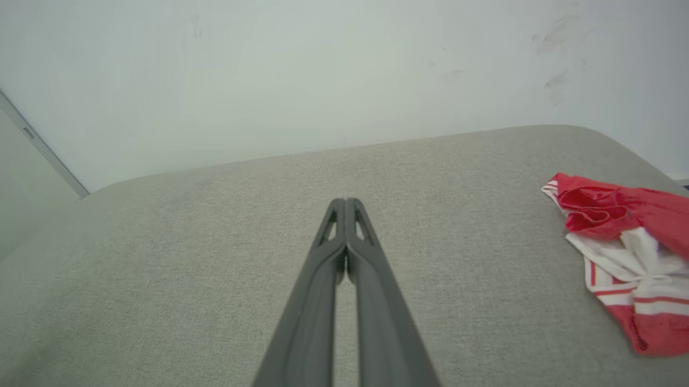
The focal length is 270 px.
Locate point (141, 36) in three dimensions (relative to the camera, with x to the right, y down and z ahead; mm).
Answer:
(-471, -362, 593)

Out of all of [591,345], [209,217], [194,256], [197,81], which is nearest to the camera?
[591,345]

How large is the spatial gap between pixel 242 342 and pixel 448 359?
0.174 m

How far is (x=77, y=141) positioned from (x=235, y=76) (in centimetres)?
63.2

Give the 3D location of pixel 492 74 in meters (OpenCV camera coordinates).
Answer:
(0.314, -0.246, 0.544)

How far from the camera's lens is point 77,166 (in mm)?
872

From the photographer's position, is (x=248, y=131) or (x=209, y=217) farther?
(x=248, y=131)

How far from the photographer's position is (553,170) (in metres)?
0.330

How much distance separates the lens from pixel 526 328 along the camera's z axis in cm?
19.8

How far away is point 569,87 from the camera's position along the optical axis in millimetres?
536

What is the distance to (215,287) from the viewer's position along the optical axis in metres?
0.283

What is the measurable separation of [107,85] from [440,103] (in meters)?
0.857

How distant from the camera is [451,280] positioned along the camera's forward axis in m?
0.238

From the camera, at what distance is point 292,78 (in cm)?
60.5

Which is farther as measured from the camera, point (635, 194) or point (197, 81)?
point (197, 81)

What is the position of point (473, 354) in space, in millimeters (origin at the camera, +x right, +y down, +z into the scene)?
(98, 123, 193)

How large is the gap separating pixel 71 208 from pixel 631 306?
92.2 cm

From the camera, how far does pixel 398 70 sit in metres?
0.566

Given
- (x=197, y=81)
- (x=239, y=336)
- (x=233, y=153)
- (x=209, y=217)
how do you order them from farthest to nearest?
(x=233, y=153), (x=197, y=81), (x=209, y=217), (x=239, y=336)

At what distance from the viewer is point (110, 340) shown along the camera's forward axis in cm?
25.9

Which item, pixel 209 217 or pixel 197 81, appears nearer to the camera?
pixel 209 217

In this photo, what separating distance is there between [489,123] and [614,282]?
47.2 centimetres

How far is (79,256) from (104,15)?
56.2cm
